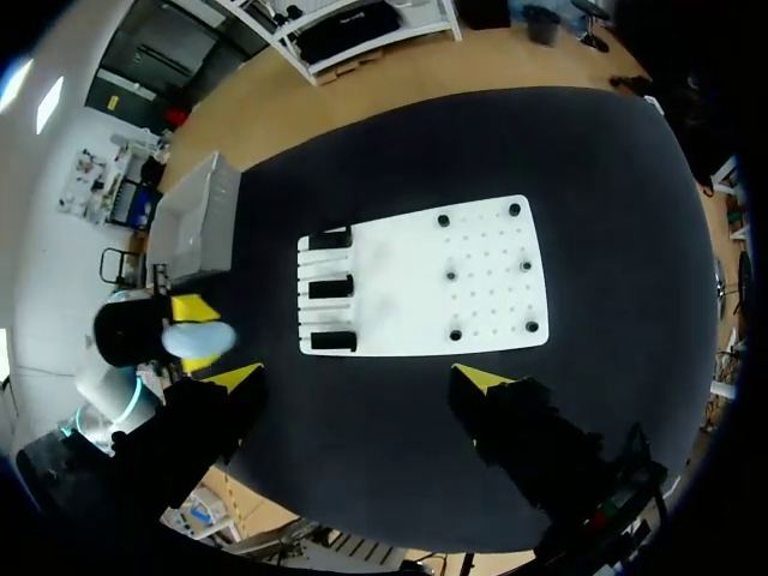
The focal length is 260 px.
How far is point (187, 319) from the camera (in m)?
0.170
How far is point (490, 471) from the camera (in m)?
0.205
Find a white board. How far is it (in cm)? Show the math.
Location: (403, 311)
Opposite edges: (411, 212), (427, 355)
Size in the image = √((427 - 411)² + (355 - 212)²) = 144 px
Actual size ≈ 16.0 cm
Distance = focal length × actual size / size in the image = 260 × 16.0 / 144 = 28.9 cm
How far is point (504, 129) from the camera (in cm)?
24.7
